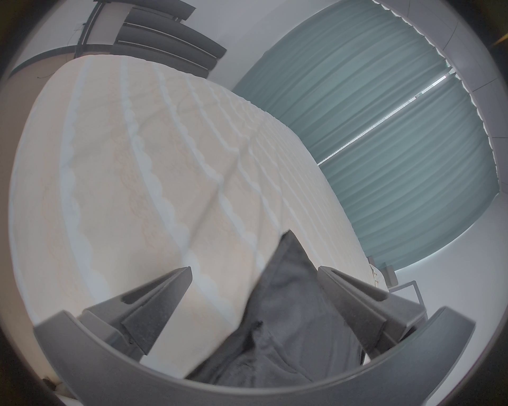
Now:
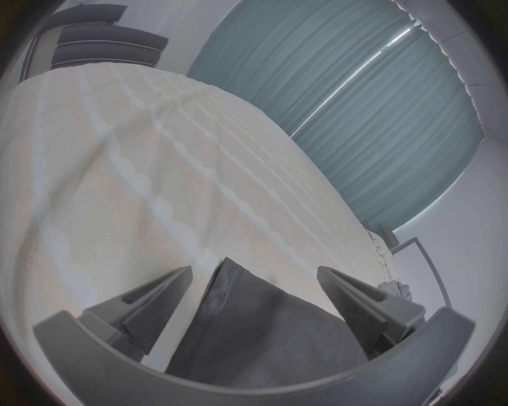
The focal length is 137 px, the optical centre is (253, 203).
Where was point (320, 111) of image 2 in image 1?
[349, 147]
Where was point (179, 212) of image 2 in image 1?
[269, 204]
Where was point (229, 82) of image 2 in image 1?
[273, 103]
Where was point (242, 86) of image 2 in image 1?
[284, 109]
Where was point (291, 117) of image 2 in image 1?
[322, 146]
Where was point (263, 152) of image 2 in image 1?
[300, 179]
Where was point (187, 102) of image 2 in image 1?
[258, 132]
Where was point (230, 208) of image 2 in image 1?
[286, 209]
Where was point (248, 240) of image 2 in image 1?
[292, 227]
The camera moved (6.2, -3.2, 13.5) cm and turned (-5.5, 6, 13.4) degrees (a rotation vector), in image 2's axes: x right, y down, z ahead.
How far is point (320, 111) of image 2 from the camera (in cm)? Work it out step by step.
Match in image 1: (349, 147)
Lens distortion: too large to triangulate
Estimated depth ≈ 106.0 cm
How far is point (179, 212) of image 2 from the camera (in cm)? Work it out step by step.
Match in image 1: (269, 204)
Lens distortion: too large to triangulate
Estimated depth ≈ 10.7 cm
